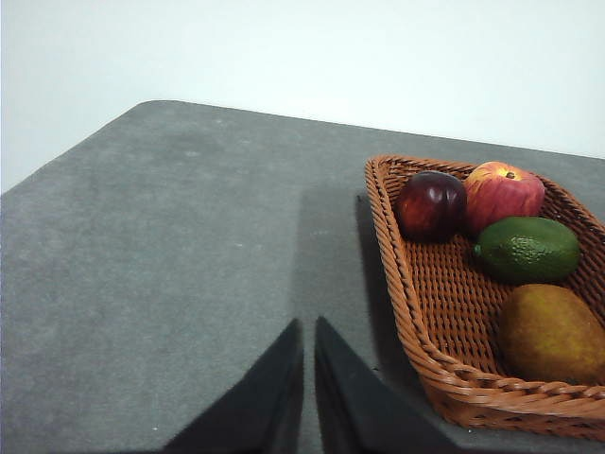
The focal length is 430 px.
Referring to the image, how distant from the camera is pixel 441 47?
2.166ft

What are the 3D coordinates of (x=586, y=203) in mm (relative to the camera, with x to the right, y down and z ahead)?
(359, -31, 561)

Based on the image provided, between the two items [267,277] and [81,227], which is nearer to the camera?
[267,277]

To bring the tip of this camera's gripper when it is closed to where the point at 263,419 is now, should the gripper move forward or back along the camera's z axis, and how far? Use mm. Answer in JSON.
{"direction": "back", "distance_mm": 48}

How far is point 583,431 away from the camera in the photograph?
0.241m

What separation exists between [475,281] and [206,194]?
0.275 meters

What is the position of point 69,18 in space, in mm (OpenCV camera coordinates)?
(-361, -315, 647)

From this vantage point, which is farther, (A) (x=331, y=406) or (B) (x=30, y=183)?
(B) (x=30, y=183)

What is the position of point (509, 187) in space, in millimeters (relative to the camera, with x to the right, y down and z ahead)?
(173, -34, 372)

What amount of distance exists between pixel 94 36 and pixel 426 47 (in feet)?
1.672

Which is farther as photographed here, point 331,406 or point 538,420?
point 538,420

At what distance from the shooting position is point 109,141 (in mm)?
540

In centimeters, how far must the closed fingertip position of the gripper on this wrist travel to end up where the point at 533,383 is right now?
13.4

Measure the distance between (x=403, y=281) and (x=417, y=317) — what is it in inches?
1.29

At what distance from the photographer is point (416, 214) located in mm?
375

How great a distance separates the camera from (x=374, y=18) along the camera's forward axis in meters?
0.641

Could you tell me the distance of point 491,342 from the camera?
0.967ft

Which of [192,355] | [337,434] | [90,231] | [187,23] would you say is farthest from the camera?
[187,23]

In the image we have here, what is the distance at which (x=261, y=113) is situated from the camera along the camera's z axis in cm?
71.9

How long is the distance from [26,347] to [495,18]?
0.696 metres

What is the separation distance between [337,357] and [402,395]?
18.3 centimetres

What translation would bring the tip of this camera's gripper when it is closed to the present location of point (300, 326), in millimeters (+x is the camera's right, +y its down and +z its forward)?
(-8, 39, 176)

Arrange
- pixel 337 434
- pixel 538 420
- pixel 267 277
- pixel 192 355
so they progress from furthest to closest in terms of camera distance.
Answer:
pixel 267 277
pixel 192 355
pixel 538 420
pixel 337 434

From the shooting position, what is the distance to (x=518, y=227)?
1.122 ft

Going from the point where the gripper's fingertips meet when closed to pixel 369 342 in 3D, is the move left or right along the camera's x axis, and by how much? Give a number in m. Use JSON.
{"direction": "right", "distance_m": 0.040}

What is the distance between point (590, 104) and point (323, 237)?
0.572 metres

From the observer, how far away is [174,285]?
0.321 m
